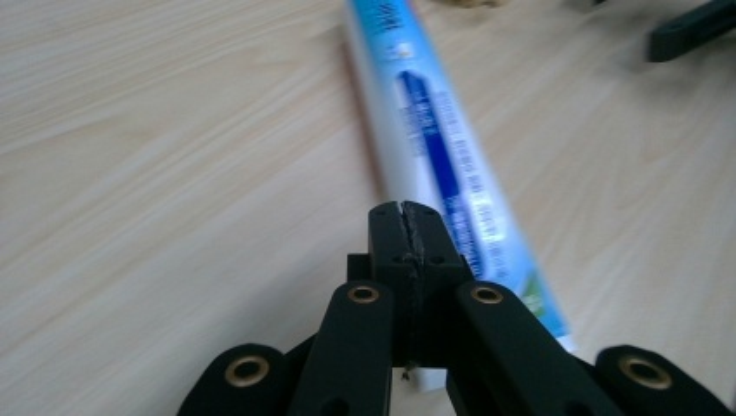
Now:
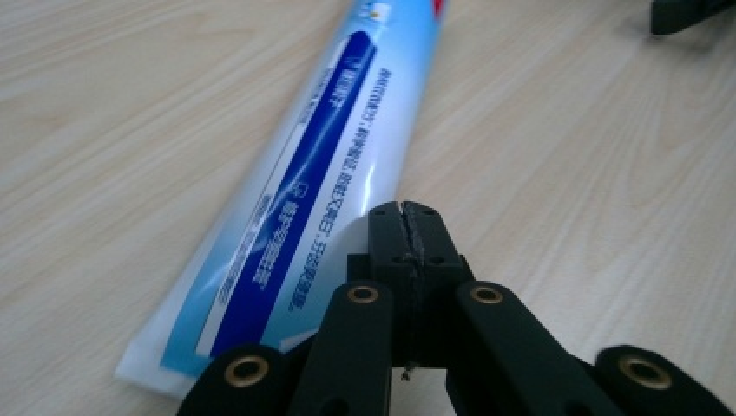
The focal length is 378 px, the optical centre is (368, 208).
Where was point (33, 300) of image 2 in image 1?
[138, 271]
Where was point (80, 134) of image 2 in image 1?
[165, 144]
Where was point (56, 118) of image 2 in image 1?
[146, 132]
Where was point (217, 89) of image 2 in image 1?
[271, 109]
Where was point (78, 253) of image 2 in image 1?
[170, 237]
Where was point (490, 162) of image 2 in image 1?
[497, 170]
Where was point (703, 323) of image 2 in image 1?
[679, 303]
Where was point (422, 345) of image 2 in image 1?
on the gripper
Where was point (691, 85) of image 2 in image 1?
[669, 108]
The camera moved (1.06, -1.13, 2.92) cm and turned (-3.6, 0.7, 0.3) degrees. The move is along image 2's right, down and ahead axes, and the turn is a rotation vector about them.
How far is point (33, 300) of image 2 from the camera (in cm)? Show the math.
In image 1: (138, 271)
Lens distortion: small
Corrected for the turn = (138, 271) rotated by (3.6, -0.7, -0.3) degrees = (134, 248)
Shift in x = 134 - 33 = 101 px
Pixels from centre = 134 - 368 = -234 px
Depth = (focal length * move right - pixels from centre * move ahead) / shift = (378 * 1.06 - (-234) * 2.92) / 101 = (400.68 - (-683.28)) / 101 = 1083.96 / 101 = 10.7 cm
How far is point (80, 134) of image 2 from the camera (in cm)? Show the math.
In image 1: (165, 144)
Lens distortion: small
Corrected for the turn = (165, 144) rotated by (3.6, -0.7, -0.3) degrees = (156, 120)
Shift in x = 156 - 80 = 76 px
Pixels from centre = 156 - 368 = -212 px
Depth = (focal length * move right - pixels from centre * move ahead) / shift = (378 * 1.06 - (-212) * 2.92) / 76 = (400.68 - (-619.04)) / 76 = 1019.72 / 76 = 13.4 cm
